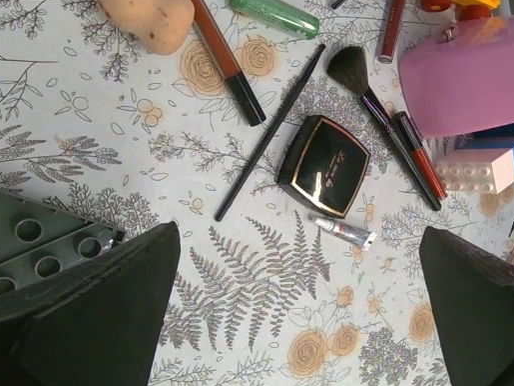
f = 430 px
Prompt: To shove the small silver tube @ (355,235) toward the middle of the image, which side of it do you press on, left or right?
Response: right

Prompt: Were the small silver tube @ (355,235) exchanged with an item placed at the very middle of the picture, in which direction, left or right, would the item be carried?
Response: right

